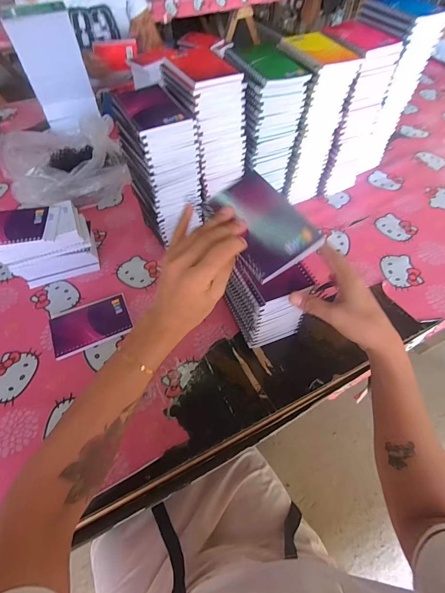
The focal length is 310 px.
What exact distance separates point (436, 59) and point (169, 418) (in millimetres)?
1635

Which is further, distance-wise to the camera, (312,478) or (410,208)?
(312,478)

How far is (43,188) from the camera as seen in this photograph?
2.175 feet

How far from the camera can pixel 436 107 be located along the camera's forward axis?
3.309 ft

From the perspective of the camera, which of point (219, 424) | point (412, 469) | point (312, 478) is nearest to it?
point (412, 469)

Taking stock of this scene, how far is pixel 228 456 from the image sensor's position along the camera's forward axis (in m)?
0.47

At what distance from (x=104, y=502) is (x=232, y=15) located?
283.1 centimetres

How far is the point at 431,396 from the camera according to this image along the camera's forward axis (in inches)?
51.86

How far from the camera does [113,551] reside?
1.714 feet

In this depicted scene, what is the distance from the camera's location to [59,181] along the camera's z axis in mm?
674

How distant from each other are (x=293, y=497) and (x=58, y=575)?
1.11 meters

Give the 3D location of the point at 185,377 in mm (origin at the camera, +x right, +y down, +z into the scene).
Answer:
(-59, 129, 496)

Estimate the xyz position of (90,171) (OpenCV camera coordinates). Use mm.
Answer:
(-294, -277, 694)

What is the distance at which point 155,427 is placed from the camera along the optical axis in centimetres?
45.5

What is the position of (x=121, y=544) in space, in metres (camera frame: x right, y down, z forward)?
(-0.170, 0.416, 0.524)

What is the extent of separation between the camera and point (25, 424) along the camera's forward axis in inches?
18.08

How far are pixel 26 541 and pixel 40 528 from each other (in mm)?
12

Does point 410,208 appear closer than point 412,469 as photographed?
No

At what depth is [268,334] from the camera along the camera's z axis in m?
0.50

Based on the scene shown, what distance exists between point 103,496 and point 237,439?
0.19 meters

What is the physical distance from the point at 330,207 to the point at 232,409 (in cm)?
52.0

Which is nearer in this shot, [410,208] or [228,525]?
[228,525]

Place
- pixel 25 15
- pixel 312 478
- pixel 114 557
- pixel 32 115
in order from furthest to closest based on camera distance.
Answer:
pixel 312 478 → pixel 32 115 → pixel 25 15 → pixel 114 557
